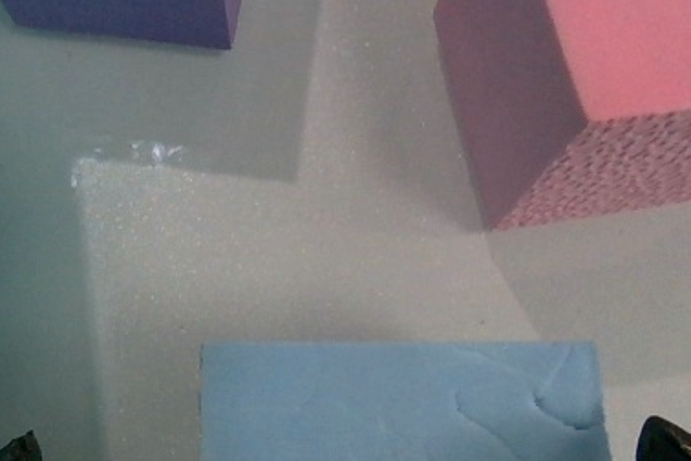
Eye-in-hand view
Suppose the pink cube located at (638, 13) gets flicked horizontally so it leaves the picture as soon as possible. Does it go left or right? right
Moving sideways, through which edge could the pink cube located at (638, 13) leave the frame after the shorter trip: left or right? right
